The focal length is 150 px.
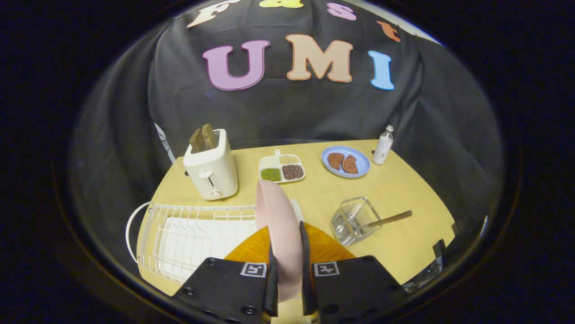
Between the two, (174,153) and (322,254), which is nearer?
(322,254)

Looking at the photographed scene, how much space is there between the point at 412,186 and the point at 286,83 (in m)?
0.828

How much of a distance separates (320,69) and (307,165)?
1.981ft

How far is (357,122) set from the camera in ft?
2.760

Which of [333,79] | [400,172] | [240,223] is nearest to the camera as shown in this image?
[240,223]

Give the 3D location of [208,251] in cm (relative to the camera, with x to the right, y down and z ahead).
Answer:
(-21.2, 24.6, 27.2)

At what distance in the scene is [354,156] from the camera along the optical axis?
0.643m

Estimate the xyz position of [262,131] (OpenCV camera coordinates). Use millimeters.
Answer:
(-166, -242, 809)

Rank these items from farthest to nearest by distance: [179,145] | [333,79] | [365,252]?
1. [179,145]
2. [333,79]
3. [365,252]

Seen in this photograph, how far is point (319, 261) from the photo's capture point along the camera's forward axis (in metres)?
0.074

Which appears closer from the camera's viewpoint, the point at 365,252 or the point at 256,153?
the point at 365,252

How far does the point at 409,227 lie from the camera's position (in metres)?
0.320

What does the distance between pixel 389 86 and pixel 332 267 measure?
111.5 centimetres

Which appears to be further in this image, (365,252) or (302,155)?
(302,155)

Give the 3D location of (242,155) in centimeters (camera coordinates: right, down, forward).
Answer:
(-23.4, -7.1, 67.3)

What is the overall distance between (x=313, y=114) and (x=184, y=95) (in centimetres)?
76.3

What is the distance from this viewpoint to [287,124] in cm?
80.9

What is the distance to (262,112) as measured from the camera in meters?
0.735

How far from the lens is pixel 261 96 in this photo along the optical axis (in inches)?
26.43

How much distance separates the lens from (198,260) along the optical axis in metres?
0.241

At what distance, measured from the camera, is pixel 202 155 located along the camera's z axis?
1.138 feet

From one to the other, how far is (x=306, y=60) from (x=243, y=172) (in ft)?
2.343

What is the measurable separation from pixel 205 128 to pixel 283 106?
47.3cm
